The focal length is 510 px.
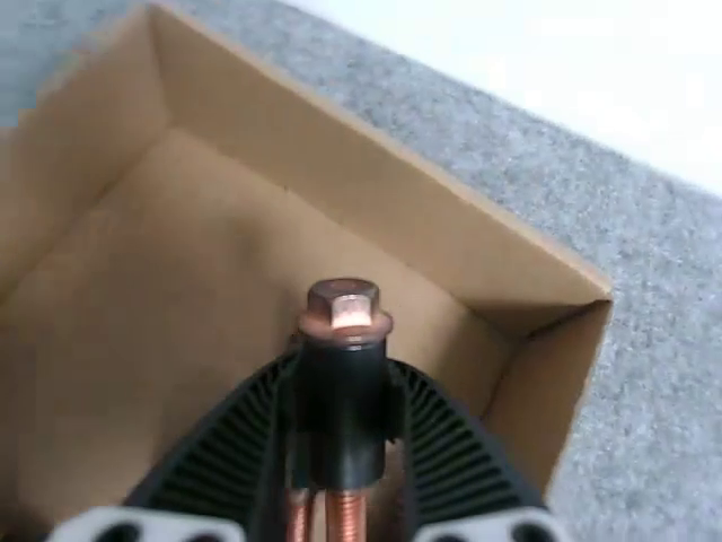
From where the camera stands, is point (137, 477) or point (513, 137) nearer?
point (137, 477)

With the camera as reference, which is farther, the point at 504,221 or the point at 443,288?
the point at 443,288

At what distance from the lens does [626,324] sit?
0.672 feet

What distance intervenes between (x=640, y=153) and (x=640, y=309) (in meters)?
0.080

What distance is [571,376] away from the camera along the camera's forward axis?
142mm

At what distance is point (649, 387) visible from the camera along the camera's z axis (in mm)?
196

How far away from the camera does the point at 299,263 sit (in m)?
0.179

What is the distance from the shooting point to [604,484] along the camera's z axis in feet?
0.582

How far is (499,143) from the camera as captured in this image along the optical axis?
225 mm

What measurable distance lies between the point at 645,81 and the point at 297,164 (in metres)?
0.153

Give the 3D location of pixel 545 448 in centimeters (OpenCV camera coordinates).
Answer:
(4.4, 4.6, 13.2)

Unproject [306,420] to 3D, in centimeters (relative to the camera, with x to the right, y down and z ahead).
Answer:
(-1.5, 3.2, 10.8)

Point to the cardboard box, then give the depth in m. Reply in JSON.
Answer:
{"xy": [372, 216], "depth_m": 0.173}

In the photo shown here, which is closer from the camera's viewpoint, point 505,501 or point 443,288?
point 505,501

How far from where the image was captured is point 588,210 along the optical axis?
22.2 centimetres

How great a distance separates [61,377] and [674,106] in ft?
0.828

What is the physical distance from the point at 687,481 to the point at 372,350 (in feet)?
0.501

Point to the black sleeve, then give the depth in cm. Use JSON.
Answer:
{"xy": [339, 424], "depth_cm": 10.5}

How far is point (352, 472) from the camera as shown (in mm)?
106
